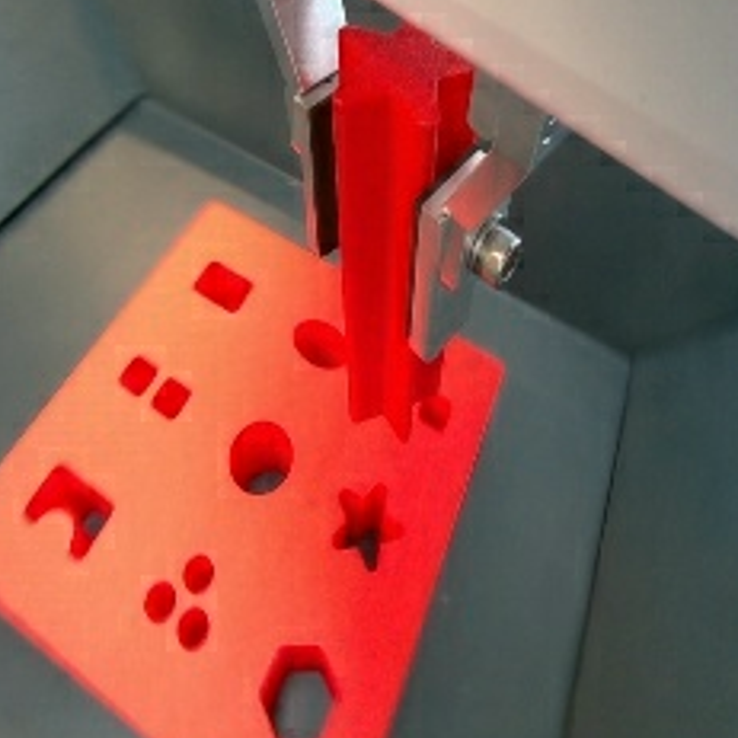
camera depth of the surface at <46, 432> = 0.276 m.
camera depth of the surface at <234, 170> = 0.453 m.
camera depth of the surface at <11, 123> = 0.410 m.
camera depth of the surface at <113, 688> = 0.224 m.
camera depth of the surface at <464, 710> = 0.278 m.
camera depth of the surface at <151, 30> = 0.442 m.
